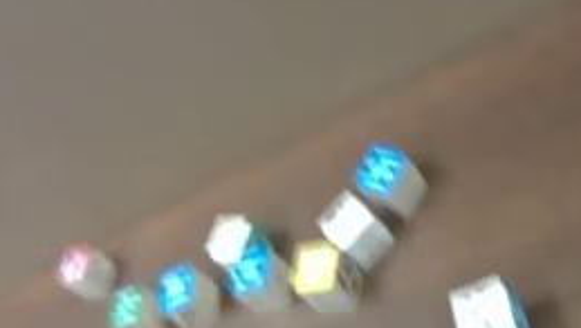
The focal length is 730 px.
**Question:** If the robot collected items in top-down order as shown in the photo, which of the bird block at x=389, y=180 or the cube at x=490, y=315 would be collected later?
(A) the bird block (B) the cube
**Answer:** B

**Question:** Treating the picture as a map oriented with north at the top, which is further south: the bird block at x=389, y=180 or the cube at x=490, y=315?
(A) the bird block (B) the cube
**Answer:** B

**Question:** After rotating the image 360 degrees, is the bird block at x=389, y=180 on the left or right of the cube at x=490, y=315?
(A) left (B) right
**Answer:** A

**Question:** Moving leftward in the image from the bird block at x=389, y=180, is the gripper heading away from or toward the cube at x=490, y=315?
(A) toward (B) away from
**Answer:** B

